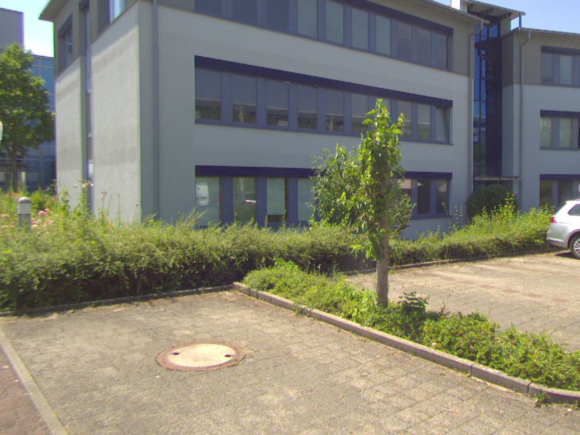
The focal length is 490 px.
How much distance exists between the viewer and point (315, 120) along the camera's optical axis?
58.8 feet

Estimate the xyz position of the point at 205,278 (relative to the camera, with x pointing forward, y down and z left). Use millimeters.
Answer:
(7425, 841, 1203)

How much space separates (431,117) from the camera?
21322mm

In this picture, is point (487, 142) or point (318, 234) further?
point (487, 142)

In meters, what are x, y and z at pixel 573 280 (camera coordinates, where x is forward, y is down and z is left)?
(8.28, 1.08, -5.03)

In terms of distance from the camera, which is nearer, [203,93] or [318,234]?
[318,234]

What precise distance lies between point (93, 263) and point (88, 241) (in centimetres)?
54

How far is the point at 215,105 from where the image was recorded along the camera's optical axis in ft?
52.2

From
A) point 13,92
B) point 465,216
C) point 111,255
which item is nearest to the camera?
point 111,255

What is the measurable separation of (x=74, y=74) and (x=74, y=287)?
17676 mm

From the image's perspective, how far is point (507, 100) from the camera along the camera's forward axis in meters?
24.2

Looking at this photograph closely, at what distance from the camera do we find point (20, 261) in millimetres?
6019

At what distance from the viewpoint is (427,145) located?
20.9m

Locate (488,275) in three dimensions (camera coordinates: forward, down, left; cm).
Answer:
(869, 102, -361)

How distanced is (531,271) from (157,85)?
1100cm

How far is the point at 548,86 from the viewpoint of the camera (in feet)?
78.1

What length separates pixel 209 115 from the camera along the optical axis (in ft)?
51.9

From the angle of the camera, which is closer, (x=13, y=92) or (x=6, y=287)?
(x=6, y=287)

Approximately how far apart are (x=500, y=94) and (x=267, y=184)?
578 inches

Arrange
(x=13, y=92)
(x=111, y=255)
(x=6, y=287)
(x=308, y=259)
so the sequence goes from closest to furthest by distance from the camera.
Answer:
(x=6, y=287) → (x=111, y=255) → (x=308, y=259) → (x=13, y=92)

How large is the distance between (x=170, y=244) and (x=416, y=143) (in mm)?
15249

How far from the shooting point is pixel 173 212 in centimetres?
1513

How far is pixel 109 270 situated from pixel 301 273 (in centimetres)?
273
